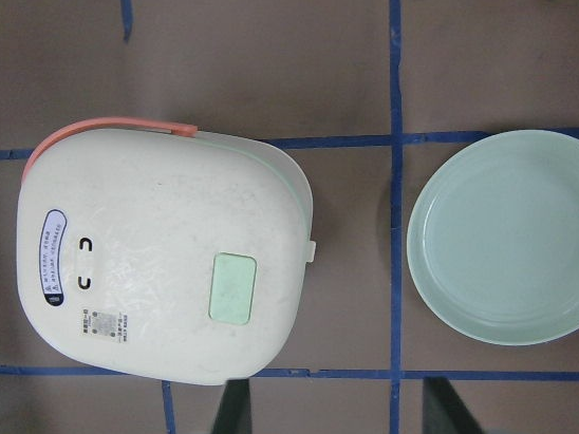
pixel (4,80) camera distance (centimeters) = 48.3
camera-to-pixel (488,377) distance (centimeters) = 48.6
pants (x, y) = Not in this picture
pixel of the cooker = (166,259)
